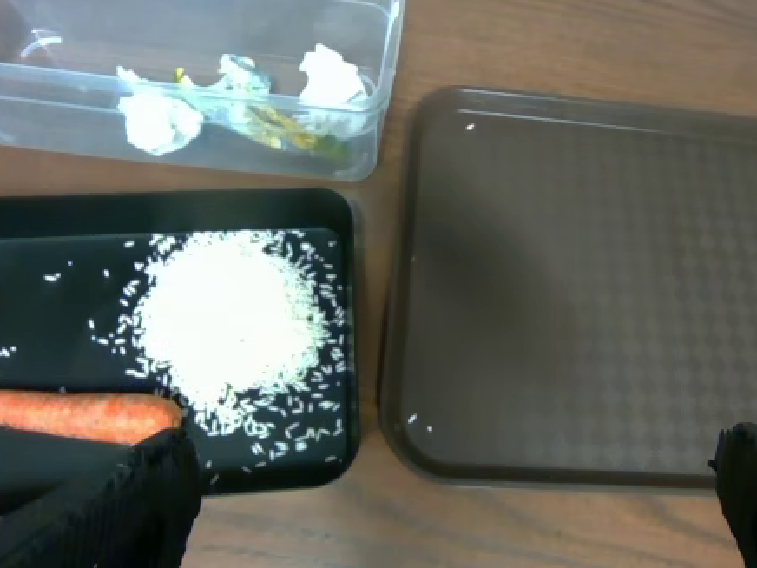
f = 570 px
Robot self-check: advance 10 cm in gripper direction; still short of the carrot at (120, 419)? Yes.
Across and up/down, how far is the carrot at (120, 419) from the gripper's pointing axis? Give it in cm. 18.9 cm left; 15.0 cm down.
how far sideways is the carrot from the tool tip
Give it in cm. 18.9 cm left.
